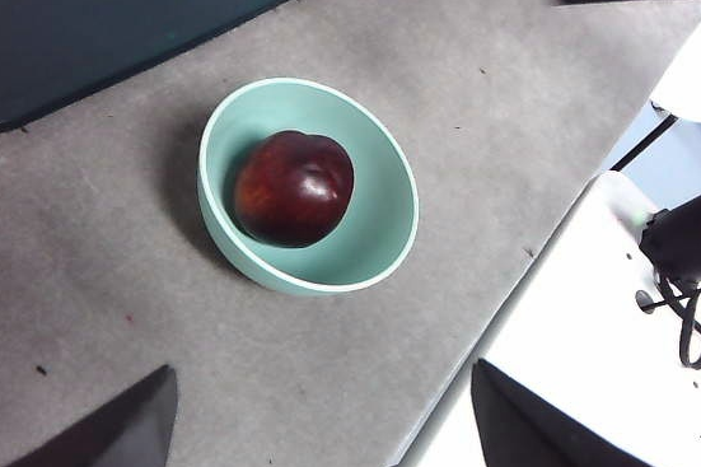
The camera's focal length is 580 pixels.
[request] Will the fingertips stop short of the bowl at pixel x=369, y=244 if the gripper is pushed forward 100 mm?
[reply] yes
[request] Does the red apple fall outside a 420 mm radius around the gripper's fingertips?
[reply] no
[request] Do your fingertips sit right of the bowl at pixel x=369, y=244?
[reply] no
